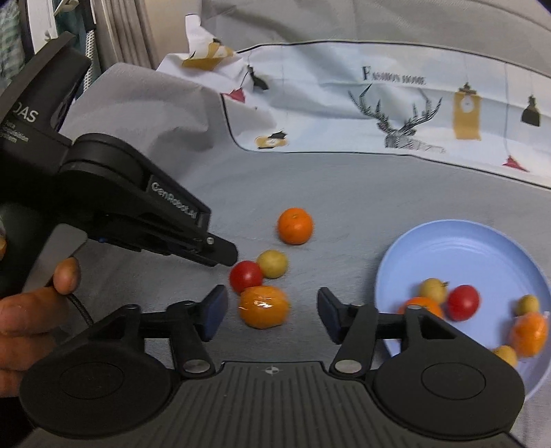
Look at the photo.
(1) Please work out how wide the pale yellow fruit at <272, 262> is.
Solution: about 2.6 cm
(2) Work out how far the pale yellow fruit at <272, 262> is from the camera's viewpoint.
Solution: about 23.3 cm
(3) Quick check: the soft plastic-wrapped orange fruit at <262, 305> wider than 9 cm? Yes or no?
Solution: no
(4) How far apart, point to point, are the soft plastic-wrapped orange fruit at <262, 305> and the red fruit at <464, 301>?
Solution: about 16.4 cm
